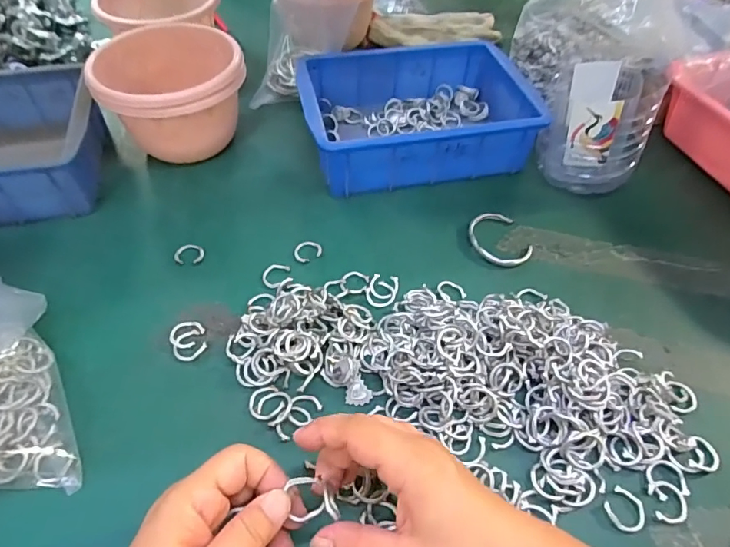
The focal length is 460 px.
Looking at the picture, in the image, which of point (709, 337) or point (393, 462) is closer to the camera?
point (393, 462)

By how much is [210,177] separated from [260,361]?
0.795 ft

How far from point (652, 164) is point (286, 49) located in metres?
0.446

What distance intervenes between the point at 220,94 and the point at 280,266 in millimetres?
193

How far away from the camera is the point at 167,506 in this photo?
0.728 ft

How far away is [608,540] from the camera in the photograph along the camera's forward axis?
294mm

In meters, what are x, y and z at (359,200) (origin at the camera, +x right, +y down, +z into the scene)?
(-0.006, -0.076, 0.487)

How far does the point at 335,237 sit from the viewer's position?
452 mm

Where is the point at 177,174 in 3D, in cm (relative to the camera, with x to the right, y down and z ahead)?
(-20.5, -10.8, 50.6)

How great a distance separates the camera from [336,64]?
54.4 centimetres

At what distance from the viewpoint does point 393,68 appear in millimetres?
556

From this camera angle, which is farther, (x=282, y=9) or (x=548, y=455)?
(x=282, y=9)

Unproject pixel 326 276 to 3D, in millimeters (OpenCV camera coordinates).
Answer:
(-35, 3, 419)

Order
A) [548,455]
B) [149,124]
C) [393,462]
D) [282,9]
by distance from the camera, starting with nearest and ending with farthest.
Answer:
1. [393,462]
2. [548,455]
3. [149,124]
4. [282,9]

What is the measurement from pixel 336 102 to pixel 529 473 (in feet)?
1.494

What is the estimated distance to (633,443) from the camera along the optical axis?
32.7 centimetres

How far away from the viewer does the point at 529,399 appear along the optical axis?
1.139 ft

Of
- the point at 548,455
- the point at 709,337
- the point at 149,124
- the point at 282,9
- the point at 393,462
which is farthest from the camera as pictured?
the point at 282,9

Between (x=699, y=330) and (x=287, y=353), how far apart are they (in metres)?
0.347

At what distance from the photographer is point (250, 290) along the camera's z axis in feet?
1.342

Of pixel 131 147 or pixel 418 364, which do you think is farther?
pixel 131 147

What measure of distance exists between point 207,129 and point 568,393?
0.415 metres

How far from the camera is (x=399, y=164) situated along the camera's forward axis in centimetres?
46.7
